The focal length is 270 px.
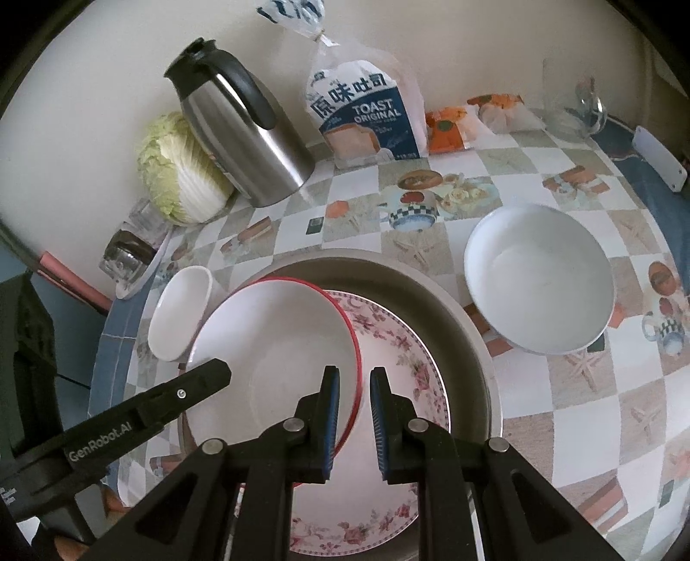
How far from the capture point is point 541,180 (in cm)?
21.8

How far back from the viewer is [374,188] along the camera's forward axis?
0.297 metres

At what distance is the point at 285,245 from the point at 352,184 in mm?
116

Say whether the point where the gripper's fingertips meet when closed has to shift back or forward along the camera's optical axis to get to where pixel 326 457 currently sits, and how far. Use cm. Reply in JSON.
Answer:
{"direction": "back", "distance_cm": 6.2}

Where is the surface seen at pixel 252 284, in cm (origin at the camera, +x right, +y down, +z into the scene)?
(-5.7, -1.2, 15.0)

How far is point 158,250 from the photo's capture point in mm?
450

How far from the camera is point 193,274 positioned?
0.877 ft

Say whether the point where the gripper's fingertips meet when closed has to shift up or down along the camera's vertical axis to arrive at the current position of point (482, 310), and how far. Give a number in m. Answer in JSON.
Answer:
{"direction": "up", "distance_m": 0.033}

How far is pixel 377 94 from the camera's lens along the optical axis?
22.0 centimetres

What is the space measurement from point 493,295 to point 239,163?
0.342 metres

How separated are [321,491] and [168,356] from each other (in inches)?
7.64

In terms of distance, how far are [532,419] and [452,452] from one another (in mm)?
134

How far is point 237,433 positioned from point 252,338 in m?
0.064

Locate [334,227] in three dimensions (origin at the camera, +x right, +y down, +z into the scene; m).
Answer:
(-0.017, -0.086, 0.291)

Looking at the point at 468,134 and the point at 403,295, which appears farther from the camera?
the point at 468,134

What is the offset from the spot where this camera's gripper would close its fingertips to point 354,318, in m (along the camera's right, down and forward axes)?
(0.002, -0.027, 0.048)

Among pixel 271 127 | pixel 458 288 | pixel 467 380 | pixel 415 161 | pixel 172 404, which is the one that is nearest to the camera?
pixel 172 404

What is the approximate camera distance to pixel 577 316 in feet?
0.435

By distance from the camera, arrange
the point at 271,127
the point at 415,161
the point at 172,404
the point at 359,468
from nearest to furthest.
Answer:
the point at 172,404 → the point at 359,468 → the point at 271,127 → the point at 415,161

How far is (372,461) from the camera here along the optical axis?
151 millimetres

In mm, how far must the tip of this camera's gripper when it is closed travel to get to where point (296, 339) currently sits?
52

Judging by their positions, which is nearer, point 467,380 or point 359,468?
point 467,380

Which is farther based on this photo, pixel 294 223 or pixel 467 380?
pixel 294 223

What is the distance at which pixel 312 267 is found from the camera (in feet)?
0.641

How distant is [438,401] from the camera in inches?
5.13

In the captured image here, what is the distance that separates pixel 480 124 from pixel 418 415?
13.04 inches

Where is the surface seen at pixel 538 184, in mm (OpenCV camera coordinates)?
(211, -134, 218)
